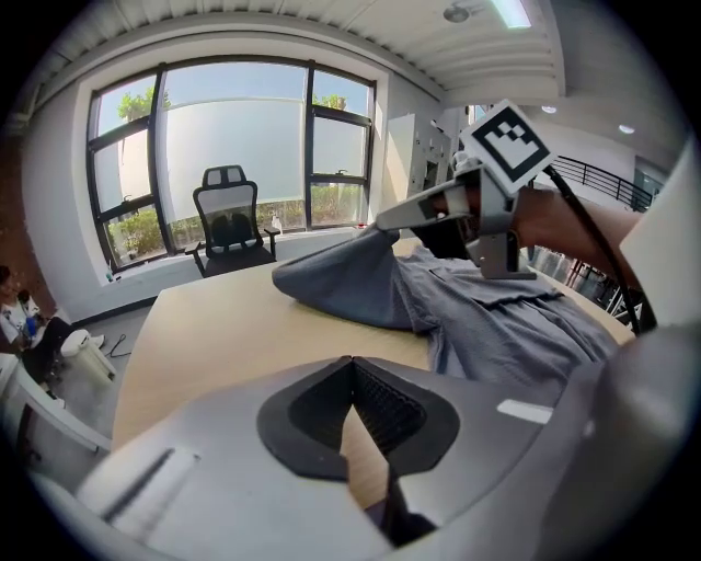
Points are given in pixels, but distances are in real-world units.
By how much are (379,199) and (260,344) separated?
231.1cm

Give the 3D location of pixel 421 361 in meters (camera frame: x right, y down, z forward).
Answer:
(0.075, 0.087, 0.153)

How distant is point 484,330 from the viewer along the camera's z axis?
17.8 cm

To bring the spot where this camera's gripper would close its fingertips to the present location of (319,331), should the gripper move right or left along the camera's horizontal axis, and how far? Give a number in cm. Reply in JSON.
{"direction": "left", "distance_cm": 4.2}

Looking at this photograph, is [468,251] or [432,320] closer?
[468,251]

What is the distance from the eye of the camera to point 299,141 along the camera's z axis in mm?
1554

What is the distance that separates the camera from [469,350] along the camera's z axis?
0.505 ft

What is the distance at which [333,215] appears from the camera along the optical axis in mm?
2258

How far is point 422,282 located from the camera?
0.286 m

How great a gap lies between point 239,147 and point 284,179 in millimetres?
616

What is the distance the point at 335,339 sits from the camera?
17.8cm

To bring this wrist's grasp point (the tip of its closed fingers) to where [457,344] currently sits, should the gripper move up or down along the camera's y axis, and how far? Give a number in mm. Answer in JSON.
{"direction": "down", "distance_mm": 23}

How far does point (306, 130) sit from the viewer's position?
1.492 metres

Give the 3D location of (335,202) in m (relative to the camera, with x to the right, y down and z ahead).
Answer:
(-0.182, -1.049, 2.186)

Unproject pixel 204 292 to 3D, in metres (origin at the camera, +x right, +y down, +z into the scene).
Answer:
(-0.252, 0.026, 0.234)

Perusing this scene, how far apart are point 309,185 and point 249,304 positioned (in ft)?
6.571

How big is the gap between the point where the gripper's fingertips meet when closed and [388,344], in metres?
0.076

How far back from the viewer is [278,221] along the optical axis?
73.92 inches

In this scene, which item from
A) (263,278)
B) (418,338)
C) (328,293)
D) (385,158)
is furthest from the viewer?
(385,158)

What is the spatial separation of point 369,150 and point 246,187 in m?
1.736

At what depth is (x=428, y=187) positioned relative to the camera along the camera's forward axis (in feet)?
6.115

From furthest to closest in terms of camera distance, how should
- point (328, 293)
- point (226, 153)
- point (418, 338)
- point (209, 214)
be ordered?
1. point (226, 153)
2. point (209, 214)
3. point (328, 293)
4. point (418, 338)

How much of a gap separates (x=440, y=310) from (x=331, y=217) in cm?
225.7

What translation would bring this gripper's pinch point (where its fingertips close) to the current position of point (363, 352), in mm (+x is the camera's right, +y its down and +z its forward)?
(7, 26, 55)

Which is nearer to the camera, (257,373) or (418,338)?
(257,373)

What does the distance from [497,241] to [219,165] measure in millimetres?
2186

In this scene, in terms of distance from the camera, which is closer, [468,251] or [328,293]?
[468,251]
